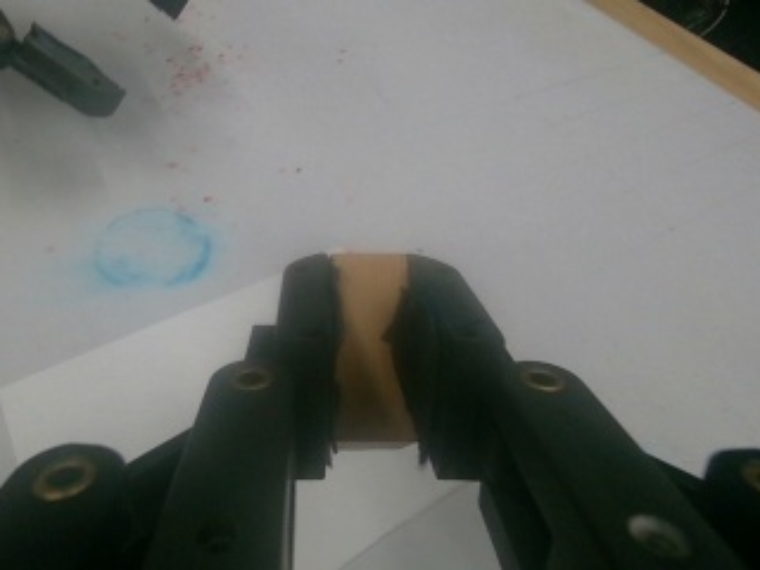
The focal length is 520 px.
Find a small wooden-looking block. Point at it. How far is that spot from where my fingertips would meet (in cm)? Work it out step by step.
Where the fingertips would meet: at (365, 314), depth ≈ 11.2 cm
Small wooden-looking block: at (369, 347), depth ≈ 9.2 cm
Ahead = object depth − fingertip depth = 9.2 − 11.2 = -2.0 cm
Right of the fingertips ≈ -0.1 cm
Down from the fingertips ≈ 0.5 cm
Straight-line distance = √(ahead² + right² + down²) = √((-2.0)² + (-0.1)² + 0.5²) = 2.1 cm
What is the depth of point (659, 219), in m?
0.266
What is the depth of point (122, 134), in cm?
26.3
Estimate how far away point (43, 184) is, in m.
0.237
